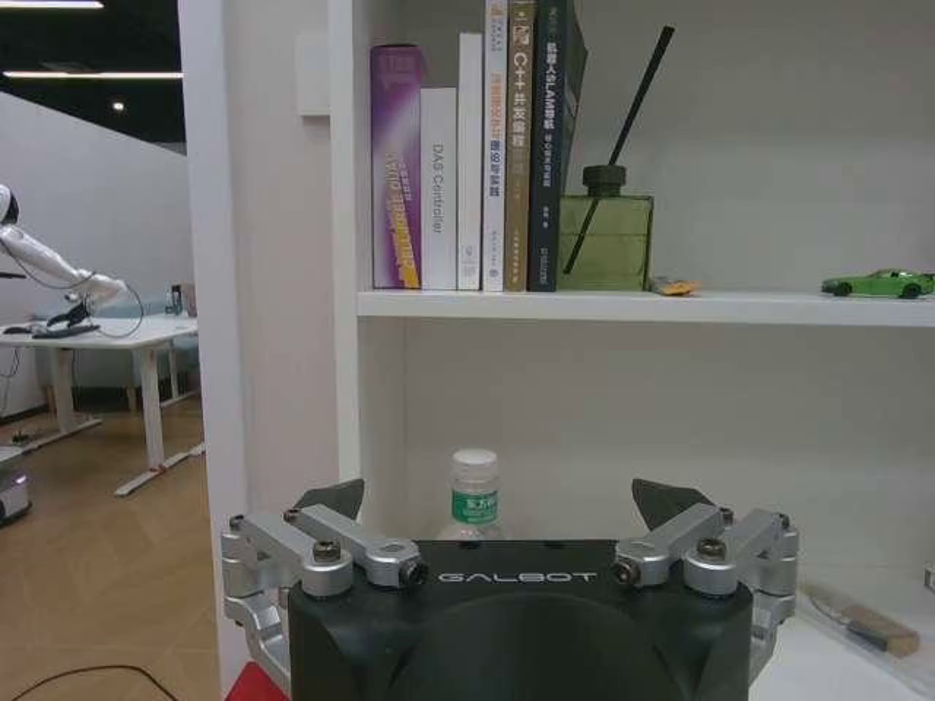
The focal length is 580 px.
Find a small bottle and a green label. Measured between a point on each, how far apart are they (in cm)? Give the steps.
Small bottle: at (475, 481), depth ≈ 49.0 cm
Green label: at (475, 510), depth ≈ 49.4 cm
Gap across the image ≈ 2.6 cm
Depth gap = 49.4 - 49.0 = 0.4 cm
Total distance = √(gap across the image² + depth gap²) = √(2.6² + 0.4²) = 2.6 cm
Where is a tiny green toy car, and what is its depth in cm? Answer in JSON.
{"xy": [884, 284], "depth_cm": 48.8}
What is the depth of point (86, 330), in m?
2.986
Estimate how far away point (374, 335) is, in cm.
52.0
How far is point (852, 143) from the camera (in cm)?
63.4
